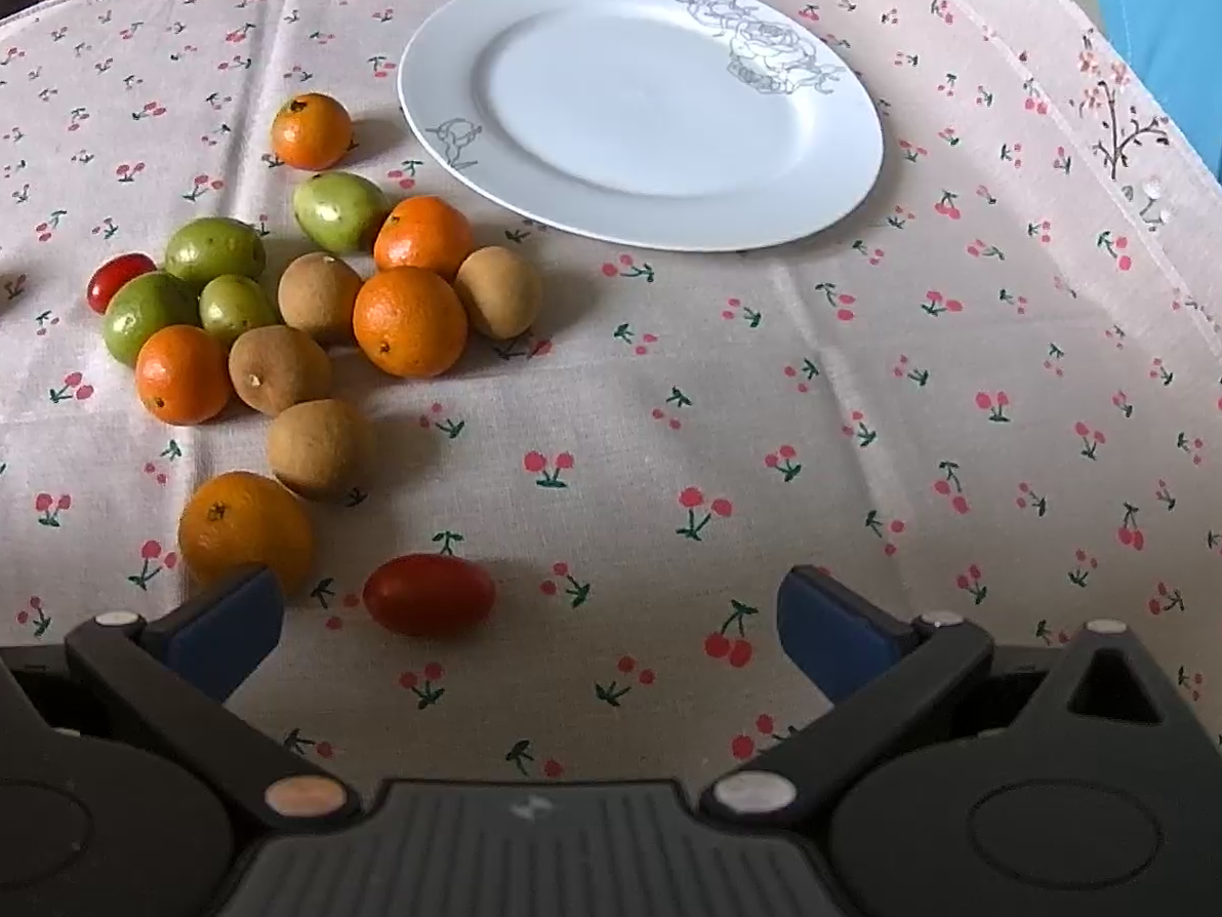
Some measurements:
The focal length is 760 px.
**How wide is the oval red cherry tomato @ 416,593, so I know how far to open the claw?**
Approximately 2.0cm.

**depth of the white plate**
Approximately 30.3cm.

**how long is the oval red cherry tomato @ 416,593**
Approximately 3.2cm.

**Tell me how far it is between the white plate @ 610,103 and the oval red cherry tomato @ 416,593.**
Approximately 22.1cm.

